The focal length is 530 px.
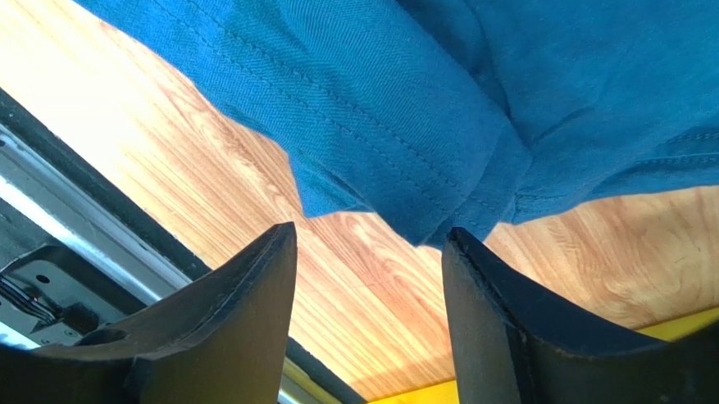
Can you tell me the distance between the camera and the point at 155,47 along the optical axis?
0.480 feet

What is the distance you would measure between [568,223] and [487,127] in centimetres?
7.1

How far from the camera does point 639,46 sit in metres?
0.14

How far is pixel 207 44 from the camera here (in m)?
0.14

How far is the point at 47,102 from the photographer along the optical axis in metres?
0.19

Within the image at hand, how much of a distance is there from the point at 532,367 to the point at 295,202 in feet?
0.49

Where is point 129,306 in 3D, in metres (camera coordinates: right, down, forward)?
(-0.111, 0.051, 0.259)

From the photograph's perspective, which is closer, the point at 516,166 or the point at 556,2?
the point at 556,2

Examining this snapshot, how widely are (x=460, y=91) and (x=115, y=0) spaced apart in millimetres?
95

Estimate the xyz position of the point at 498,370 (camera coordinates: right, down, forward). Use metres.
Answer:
(0.022, 0.026, 0.083)

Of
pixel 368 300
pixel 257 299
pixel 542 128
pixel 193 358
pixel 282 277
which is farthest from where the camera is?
pixel 368 300

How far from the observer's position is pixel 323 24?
0.13 m

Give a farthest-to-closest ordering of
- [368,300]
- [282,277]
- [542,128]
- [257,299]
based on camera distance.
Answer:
[368,300] → [542,128] → [282,277] → [257,299]

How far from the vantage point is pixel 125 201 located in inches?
9.63

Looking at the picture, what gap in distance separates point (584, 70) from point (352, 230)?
0.347 feet

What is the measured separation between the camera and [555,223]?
0.20m

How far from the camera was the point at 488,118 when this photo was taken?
0.15m

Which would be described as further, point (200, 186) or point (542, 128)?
point (200, 186)

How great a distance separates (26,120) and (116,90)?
66mm

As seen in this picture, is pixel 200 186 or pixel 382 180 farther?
pixel 200 186

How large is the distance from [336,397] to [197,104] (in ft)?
0.71

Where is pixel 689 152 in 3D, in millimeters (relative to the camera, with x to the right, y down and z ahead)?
(104, -16, 163)

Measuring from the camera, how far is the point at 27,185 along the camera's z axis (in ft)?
0.73
